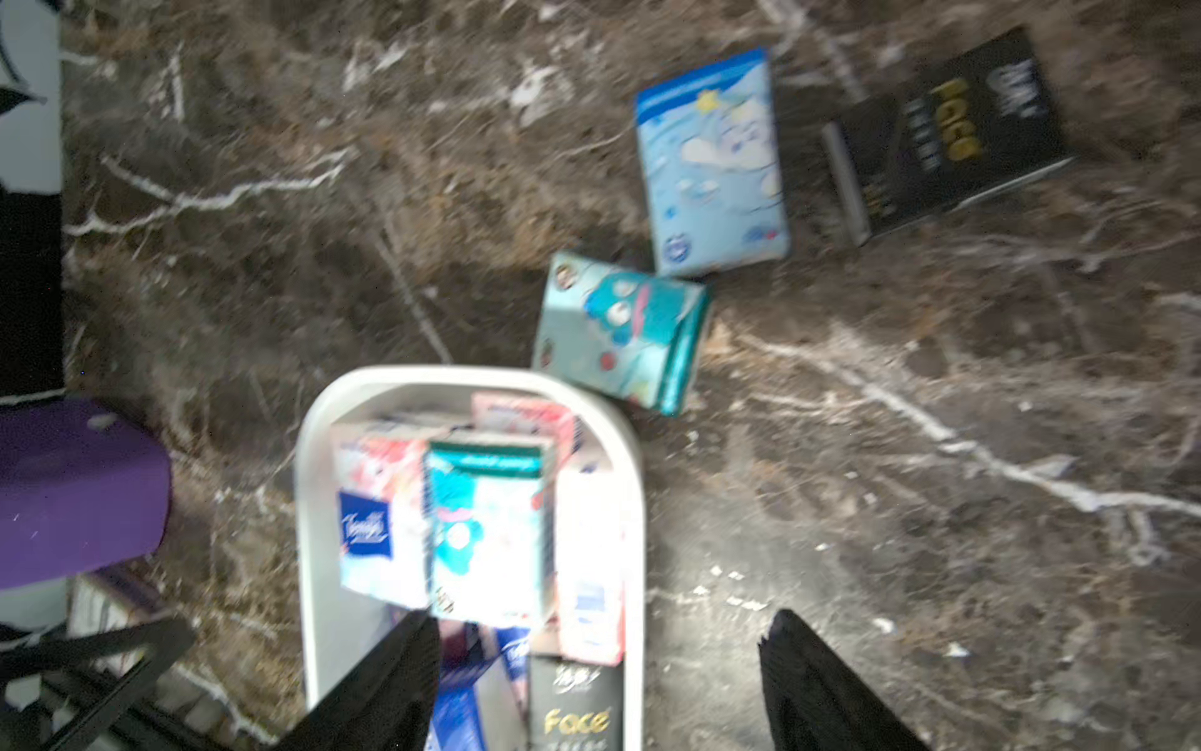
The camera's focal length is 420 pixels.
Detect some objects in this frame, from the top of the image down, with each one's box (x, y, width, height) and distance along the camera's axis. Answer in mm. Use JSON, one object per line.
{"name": "blue tissue pack", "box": [636, 49, 153, 228], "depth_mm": 170}
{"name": "teal tissue pack", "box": [532, 252, 177, 164], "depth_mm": 183}
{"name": "white plastic bin", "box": [295, 365, 351, 386], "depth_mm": 209}
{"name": "pink tissue pack", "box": [472, 391, 108, 74], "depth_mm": 190}
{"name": "blue tissue pack", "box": [425, 432, 130, 196], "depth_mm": 172}
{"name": "pink tissue pack", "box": [555, 440, 72, 226], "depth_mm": 169}
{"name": "blue tissue pack", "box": [495, 628, 36, 85], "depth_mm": 204}
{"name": "blue tissue pack", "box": [425, 660, 104, 91], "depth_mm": 186}

